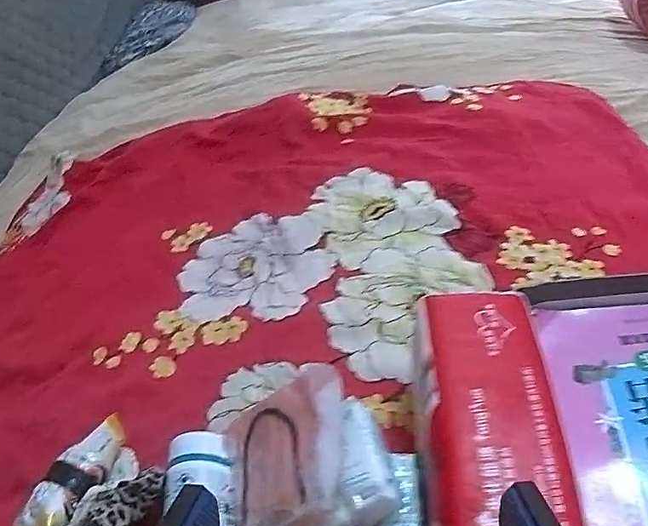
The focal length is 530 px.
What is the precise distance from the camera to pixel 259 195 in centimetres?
60.2

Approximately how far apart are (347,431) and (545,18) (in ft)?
3.79

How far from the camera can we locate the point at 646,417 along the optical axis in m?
0.30

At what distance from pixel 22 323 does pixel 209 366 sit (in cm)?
26.3

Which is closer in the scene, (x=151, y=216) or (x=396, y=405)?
(x=396, y=405)

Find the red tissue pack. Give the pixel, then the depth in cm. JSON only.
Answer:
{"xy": [478, 442], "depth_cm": 23.8}

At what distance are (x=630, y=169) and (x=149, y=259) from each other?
0.56m

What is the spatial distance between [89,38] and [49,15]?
168mm

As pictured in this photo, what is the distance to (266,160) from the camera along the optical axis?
0.66 meters

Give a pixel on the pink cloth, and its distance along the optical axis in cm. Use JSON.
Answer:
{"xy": [283, 467], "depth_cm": 26.9}

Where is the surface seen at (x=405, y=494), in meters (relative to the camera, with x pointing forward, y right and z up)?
(0.254, 0.043, -0.122)

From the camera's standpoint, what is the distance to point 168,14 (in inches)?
59.31

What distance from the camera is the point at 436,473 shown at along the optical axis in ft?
0.79

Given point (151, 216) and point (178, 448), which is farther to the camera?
point (151, 216)

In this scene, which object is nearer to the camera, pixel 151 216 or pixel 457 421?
pixel 457 421

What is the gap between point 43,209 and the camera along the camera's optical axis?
2.303 ft

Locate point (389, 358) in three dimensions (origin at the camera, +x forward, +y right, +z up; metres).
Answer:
(0.384, 0.049, -0.071)

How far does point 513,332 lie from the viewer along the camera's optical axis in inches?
11.37

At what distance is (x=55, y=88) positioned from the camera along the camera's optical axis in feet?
3.70
